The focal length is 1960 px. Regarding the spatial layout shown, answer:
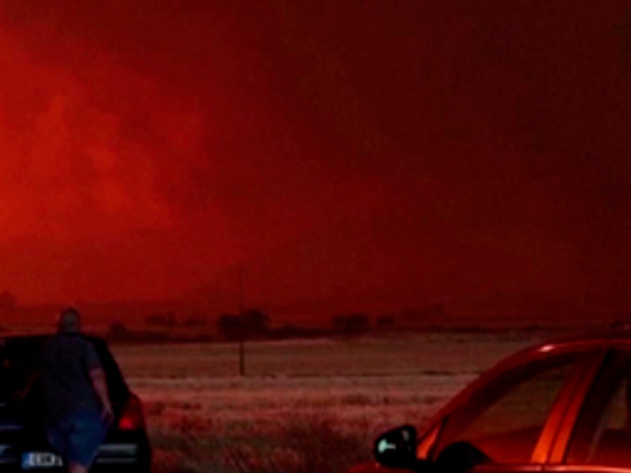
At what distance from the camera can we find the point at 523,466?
25.8ft

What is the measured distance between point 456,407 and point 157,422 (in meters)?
27.1

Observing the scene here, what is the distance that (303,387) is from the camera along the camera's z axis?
71.1 m

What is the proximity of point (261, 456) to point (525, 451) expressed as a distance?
488 inches

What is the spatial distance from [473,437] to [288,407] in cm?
4224

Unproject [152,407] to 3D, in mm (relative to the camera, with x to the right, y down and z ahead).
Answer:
(-3912, 4106, 46815)

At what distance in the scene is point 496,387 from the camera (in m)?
8.47

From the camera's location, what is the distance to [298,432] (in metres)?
22.2

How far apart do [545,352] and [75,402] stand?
8952mm

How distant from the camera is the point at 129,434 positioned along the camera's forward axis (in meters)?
17.6

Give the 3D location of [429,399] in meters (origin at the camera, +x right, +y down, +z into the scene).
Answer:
(3.21, 4.64, 56.06)

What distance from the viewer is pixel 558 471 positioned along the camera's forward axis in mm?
7560

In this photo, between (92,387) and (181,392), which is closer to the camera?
(92,387)

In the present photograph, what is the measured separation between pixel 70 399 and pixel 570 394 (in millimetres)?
9360

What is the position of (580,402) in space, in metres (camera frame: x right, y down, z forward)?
(1.02, 0.64, 7.70)

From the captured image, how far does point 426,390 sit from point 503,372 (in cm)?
5734

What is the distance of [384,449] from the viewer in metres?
8.61

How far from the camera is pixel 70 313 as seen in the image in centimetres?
1628

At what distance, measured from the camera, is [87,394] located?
1664 centimetres
